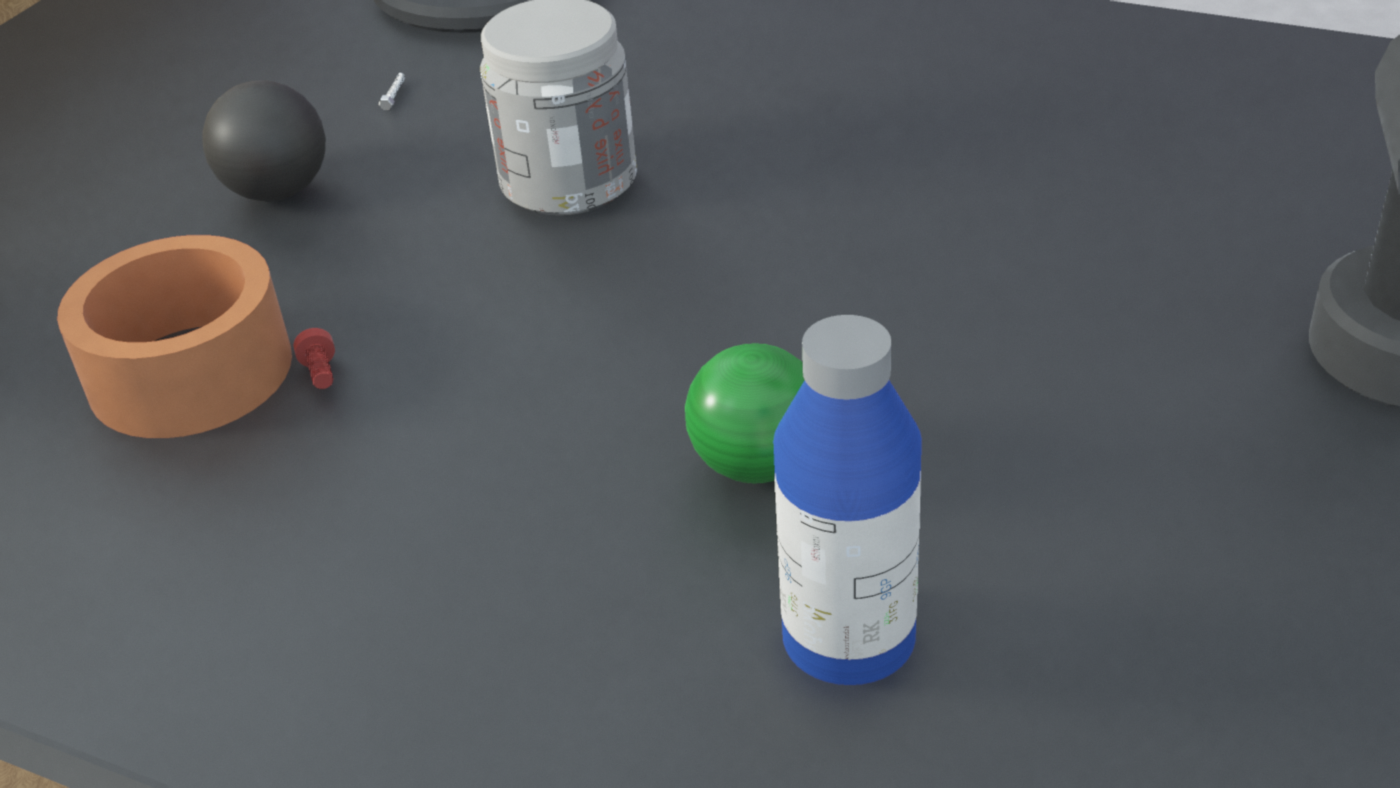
Estimate the camera's range to the jar located at x=558, y=106. Measure in meters. 0.838
How far is the bolt located at x=389, y=98 from where the picture was taken? Measure in meters. 0.988
ok so the ball located at x=742, y=409 and the bottle located at x=848, y=508, which one is further away from the camera in this shot ball
Work out how far pixel x=437, y=24 is from the camera's viewpoint. Measure in meters. 1.060
Between pixel x=1399, y=241 and pixel x=107, y=217, what's closest to the camera? pixel x=1399, y=241
What is the depth value of pixel x=297, y=170? Measure in meters. 0.888
How far is pixel x=157, y=309 from me, looking through this camera? Measure in meters. 0.814
depth of pixel x=592, y=67
Measure in meters. 0.837
